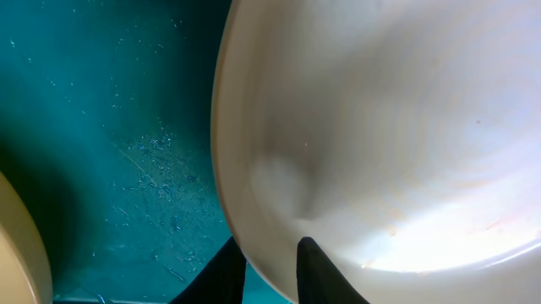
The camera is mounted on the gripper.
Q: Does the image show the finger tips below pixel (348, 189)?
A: yes
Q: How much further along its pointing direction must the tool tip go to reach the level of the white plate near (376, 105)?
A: 1.9 cm
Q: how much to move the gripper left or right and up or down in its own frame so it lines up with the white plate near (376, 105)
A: 3.6 cm to the right / 4.6 cm up
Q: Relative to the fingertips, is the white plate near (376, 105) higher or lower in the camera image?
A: higher
